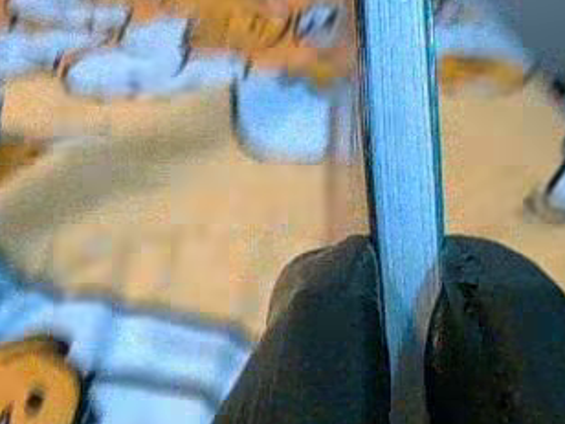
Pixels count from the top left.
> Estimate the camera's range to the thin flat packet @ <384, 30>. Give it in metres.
0.094 m.
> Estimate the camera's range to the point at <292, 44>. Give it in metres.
0.787 m.
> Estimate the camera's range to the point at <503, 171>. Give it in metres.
0.518 m.
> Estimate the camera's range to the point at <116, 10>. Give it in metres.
0.927 m.
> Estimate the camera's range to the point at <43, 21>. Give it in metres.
0.878 m.
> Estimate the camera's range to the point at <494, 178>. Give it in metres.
0.508 m.
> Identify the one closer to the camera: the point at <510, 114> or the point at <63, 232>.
The point at <63, 232>.
